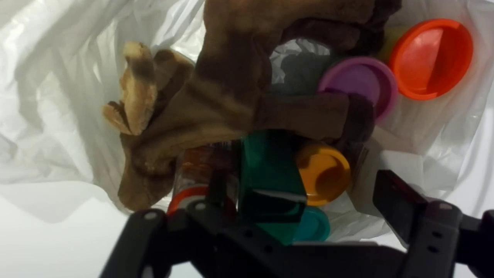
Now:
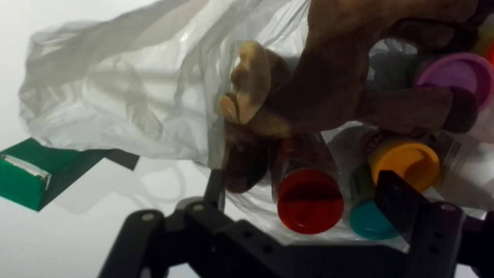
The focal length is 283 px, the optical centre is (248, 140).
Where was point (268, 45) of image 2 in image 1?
[171, 45]
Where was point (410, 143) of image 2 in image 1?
[319, 151]
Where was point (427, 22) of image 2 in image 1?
[331, 23]
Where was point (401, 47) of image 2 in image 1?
[314, 48]
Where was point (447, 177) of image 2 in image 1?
[358, 183]
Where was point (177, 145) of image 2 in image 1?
[42, 166]
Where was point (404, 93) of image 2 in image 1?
[303, 100]
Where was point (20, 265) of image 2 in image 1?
out of view
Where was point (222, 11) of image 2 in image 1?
[61, 10]
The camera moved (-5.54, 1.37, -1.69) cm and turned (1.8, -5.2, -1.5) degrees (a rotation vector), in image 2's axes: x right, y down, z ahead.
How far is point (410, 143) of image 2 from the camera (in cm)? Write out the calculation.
Match in image 1: (319, 151)
Lens distortion: small
With the camera's turn undone = (319, 151) rotated by (-1.8, 5.2, 1.5) degrees = (347, 163)
Disparity in x = 347 − 410 = -63 px
Pixels from centre = 347 − 248 = 99 px
Depth = (focal length × move right − pixels from centre × move ahead) ÷ disparity = (283 × (-5.54) − 99 × (-1.69)) ÷ (-63) = (-1567.82 − (-167.31)) ÷ (-63) = -1400.51 ÷ (-63) = 22.2 cm
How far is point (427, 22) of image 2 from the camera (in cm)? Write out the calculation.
Match in image 1: (331, 23)
Lens distortion: small
With the camera's turn undone = (331, 23) rotated by (-1.8, 5.2, 1.5) degrees = (362, 32)
Disparity in x = 362 − 427 = -65 px
Pixels from centre = 362 − 248 = 114 px
Depth = (focal length × move right − pixels from centre × move ahead) ÷ disparity = (283 × (-5.54) − 114 × (-1.69)) ÷ (-65) = (-1567.82 − (-192.66)) ÷ (-65) = -1375.16 ÷ (-65) = 21.2 cm
